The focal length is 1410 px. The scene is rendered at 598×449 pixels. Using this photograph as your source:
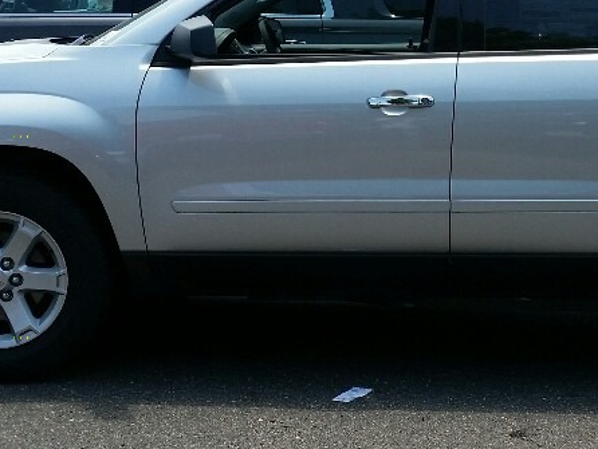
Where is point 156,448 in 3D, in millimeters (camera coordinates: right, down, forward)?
(-489, 772, 4958)

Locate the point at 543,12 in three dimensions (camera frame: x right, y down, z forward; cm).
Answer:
(98, -85, 559)

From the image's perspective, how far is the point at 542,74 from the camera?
5.48 m

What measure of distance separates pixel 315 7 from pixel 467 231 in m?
1.15

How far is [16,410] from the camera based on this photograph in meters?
5.44

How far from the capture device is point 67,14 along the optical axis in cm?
894

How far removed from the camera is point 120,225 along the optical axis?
18.8 ft

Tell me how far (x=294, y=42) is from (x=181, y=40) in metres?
0.50

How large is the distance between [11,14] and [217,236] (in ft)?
12.6

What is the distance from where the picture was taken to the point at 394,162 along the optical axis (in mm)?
5554

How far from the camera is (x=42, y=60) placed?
230 inches

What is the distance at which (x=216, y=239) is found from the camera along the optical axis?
18.7ft

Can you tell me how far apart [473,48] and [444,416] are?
1.46 meters

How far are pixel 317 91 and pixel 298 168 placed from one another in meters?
0.31

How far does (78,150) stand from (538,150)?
5.98 ft

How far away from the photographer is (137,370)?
19.8 feet

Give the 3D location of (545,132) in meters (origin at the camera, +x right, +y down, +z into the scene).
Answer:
(0.96, -0.36, 5.44)

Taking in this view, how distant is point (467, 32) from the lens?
5616mm
